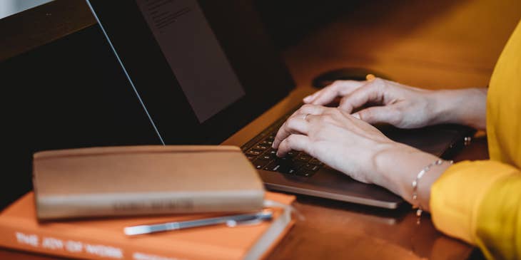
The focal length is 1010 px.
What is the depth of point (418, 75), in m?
1.474
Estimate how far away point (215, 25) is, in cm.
127.9
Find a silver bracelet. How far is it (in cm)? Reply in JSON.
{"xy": [417, 182], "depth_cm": 100.7}
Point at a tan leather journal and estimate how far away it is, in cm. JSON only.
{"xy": [144, 180], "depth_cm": 90.9}
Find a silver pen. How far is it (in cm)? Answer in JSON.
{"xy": [200, 222], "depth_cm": 90.5}
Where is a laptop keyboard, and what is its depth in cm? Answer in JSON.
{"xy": [270, 157], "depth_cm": 113.4}
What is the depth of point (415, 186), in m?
1.006
